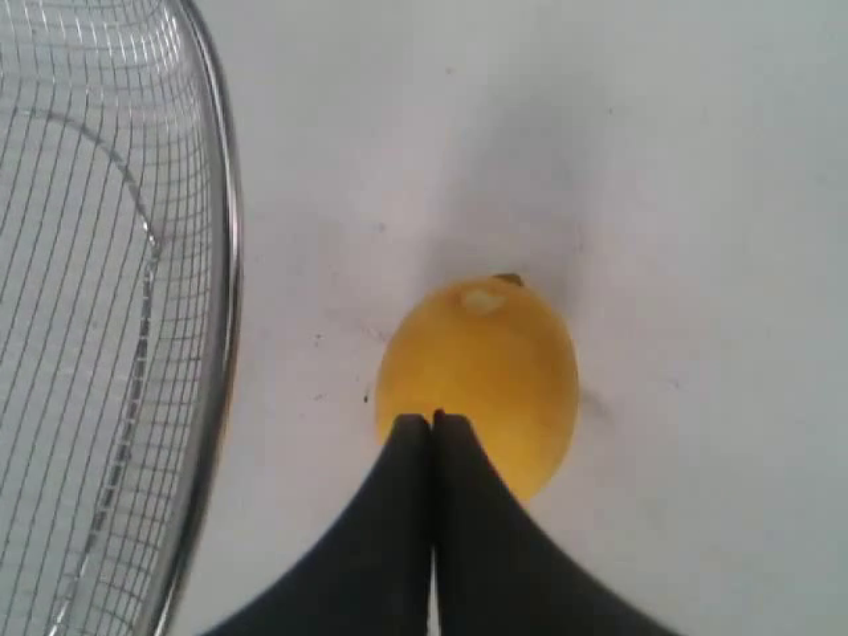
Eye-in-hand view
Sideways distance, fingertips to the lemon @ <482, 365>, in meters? 0.013 meters right
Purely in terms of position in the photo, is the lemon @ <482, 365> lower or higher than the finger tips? higher
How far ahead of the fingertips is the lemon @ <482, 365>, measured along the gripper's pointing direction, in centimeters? 4.2 centimeters
